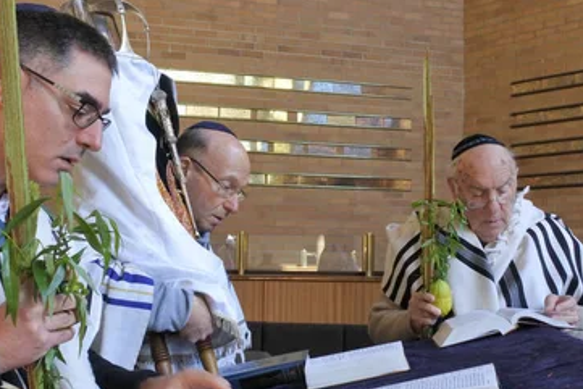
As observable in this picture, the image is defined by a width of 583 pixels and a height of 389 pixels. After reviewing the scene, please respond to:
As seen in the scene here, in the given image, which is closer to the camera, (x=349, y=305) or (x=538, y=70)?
(x=349, y=305)

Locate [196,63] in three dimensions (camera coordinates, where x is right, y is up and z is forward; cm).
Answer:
(-95, 130, 898)

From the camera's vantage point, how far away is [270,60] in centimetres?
923

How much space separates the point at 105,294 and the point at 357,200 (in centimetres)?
744

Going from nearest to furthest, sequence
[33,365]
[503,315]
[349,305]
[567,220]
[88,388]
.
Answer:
[33,365] < [88,388] < [503,315] < [349,305] < [567,220]

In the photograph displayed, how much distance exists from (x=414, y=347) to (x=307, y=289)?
4448 mm

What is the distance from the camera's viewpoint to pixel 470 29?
994 centimetres

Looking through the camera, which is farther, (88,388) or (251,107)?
(251,107)

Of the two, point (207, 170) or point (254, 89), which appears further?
point (254, 89)

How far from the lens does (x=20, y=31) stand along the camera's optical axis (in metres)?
1.56

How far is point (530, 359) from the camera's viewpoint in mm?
1960

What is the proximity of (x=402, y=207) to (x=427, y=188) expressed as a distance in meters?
6.95

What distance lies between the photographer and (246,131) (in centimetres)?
909

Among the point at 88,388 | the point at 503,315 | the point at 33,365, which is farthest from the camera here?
the point at 503,315

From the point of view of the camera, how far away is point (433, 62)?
32.0 feet

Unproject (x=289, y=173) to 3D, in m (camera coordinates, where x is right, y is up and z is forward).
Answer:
(-0.02, 0.21, 9.18)

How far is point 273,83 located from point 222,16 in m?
0.84

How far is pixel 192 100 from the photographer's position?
29.4 feet

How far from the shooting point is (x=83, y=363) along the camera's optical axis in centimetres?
153

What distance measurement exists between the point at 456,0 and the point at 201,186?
772 cm

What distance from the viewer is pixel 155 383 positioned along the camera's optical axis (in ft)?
5.64

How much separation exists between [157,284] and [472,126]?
805 centimetres

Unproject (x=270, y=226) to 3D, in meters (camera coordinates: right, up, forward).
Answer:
(-0.21, -0.33, 9.01)
